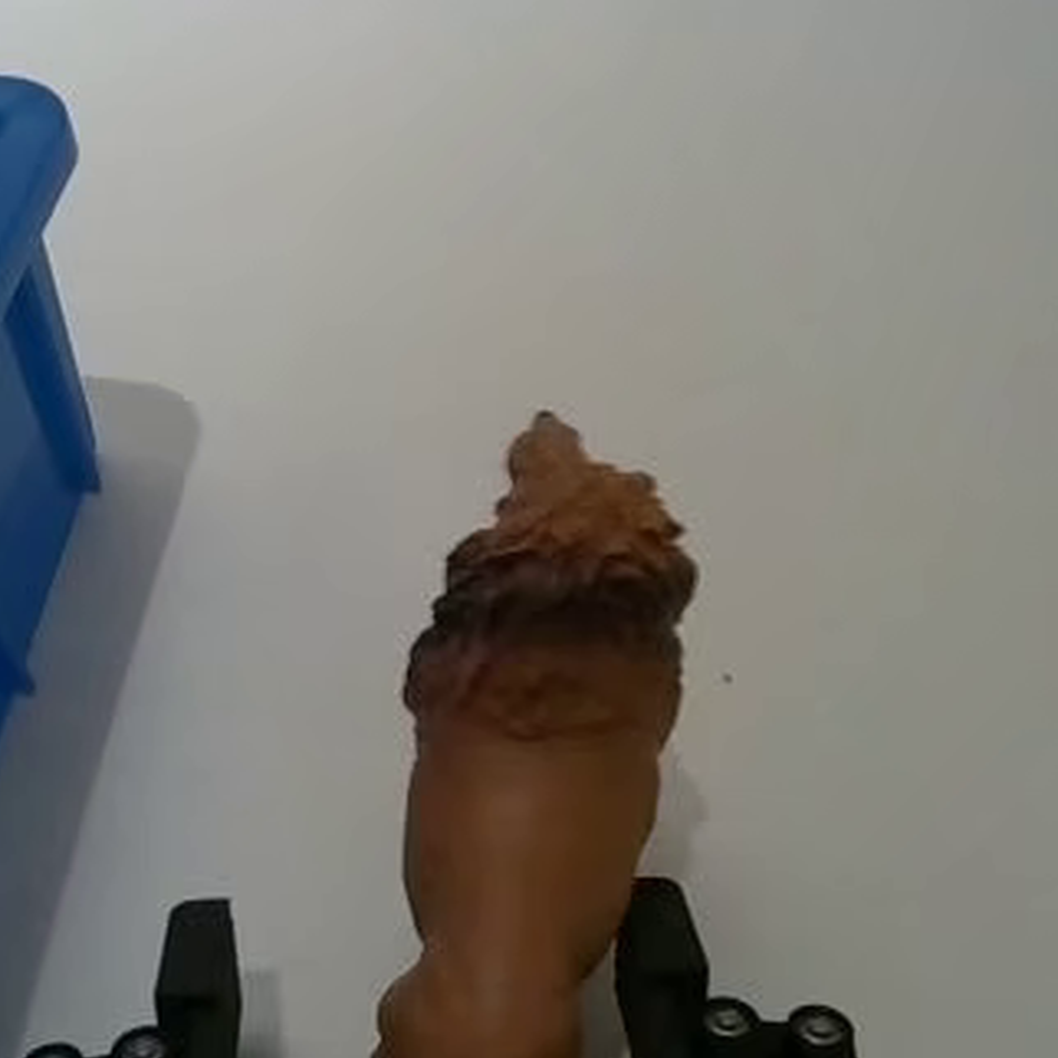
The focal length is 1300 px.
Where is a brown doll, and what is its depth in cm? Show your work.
Location: (547, 760)
Opposite edges: (407, 788), (648, 839)
Span in pixels = sqrt((648 - 407)^2 + (839 - 788)^2) = 246 px
True span ≈ 3.0 cm
Distance from the camera = focal length * true span / span in pixels = 1300 * 3.0 / 246 = 15.9 cm
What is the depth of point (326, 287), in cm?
28.7
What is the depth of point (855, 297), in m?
0.28
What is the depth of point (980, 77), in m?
0.32
